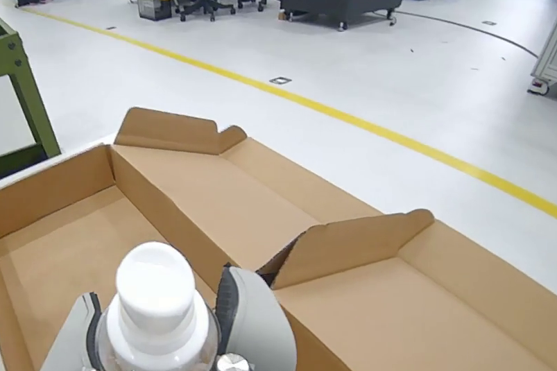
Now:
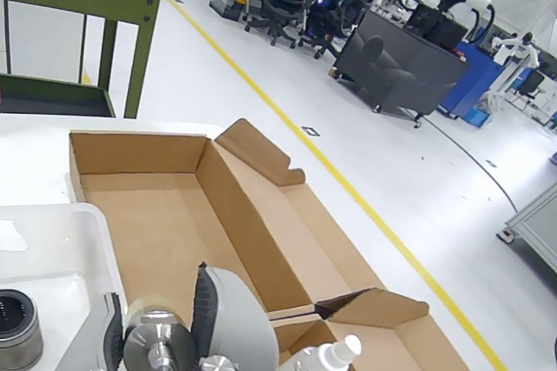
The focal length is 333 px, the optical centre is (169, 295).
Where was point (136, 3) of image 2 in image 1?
[3, 53]
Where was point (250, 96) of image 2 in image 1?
[205, 78]
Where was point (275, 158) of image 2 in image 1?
[195, 128]
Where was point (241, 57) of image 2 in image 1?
[186, 48]
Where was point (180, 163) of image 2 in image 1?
[94, 181]
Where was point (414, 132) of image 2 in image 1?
[392, 30]
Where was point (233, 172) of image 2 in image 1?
[137, 166]
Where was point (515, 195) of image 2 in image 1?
[528, 43]
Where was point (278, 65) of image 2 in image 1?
[225, 36]
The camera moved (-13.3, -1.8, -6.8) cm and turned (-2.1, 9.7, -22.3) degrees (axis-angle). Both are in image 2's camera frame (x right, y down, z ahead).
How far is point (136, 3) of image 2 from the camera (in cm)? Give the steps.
Same point in image 1: (3, 53)
Lens distortion: too large to triangulate
Depth by eye ≈ 55.5 cm
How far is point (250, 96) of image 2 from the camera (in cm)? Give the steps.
Same point in image 1: (205, 78)
Lens distortion: too large to triangulate
Depth by eye ≈ 243.6 cm
